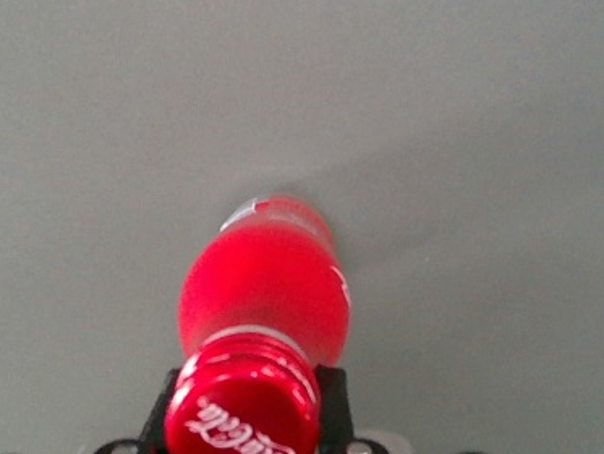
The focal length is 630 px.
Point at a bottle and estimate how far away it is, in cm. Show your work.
Location: (264, 297)
Opposite edges: (181, 339), (338, 358)
Span in pixels = √((338 − 181)² + (358 − 339)²) = 158 px
True span ≈ 4.4 cm
Distance = focal length × true span ÷ span in pixels = 630 × 4.4 ÷ 158 = 17.5 cm
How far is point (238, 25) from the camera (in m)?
0.296
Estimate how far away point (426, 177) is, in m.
0.312
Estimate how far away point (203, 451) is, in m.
0.120
